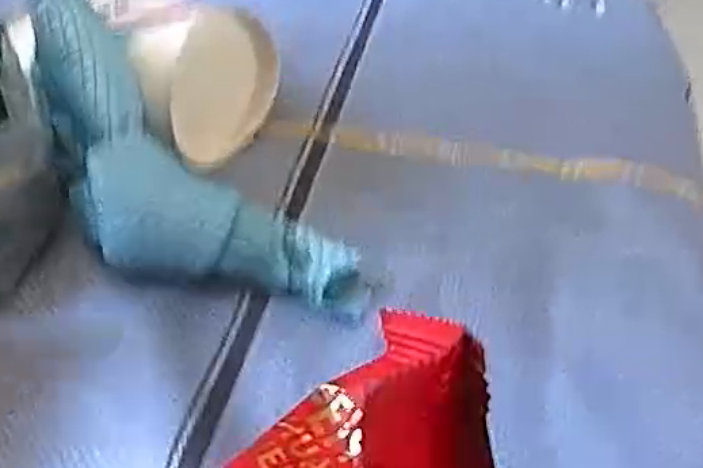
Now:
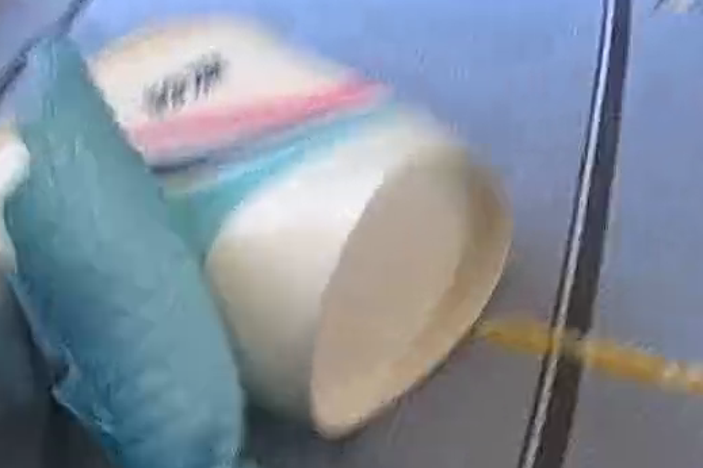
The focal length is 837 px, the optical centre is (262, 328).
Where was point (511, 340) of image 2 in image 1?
[290, 134]
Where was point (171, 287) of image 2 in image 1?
[109, 53]
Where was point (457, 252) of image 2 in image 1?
[252, 70]
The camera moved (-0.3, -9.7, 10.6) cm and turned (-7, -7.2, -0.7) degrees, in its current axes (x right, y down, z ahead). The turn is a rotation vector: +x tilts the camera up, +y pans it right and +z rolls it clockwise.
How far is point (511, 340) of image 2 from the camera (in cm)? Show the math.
Match in image 1: (290, 134)
Lens distortion: too large to triangulate
Depth ≈ 14.6 cm
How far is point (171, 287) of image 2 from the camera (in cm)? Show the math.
Match in image 1: (109, 53)
Lens distortion: too large to triangulate
Depth ≈ 10.6 cm
